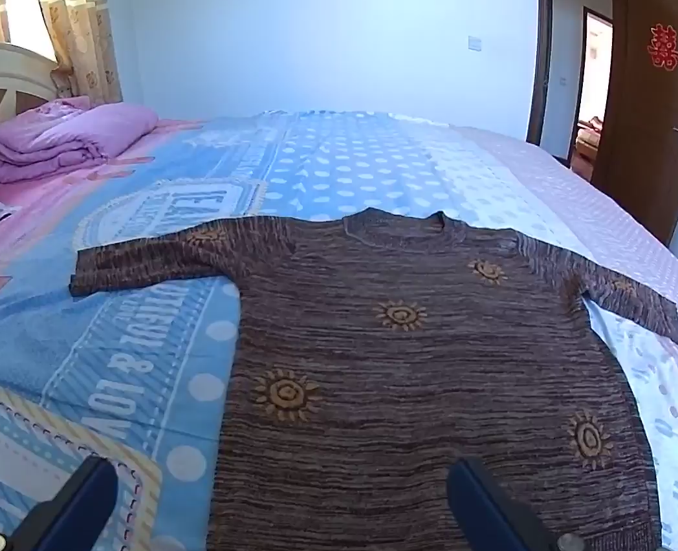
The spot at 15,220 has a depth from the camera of 0.60 m.
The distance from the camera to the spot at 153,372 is 0.31 m.
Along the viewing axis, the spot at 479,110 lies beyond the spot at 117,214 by 1.68 m.
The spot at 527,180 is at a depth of 0.92 m.
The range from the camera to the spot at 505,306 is 0.43 m.
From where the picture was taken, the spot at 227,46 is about 2.07 m away.
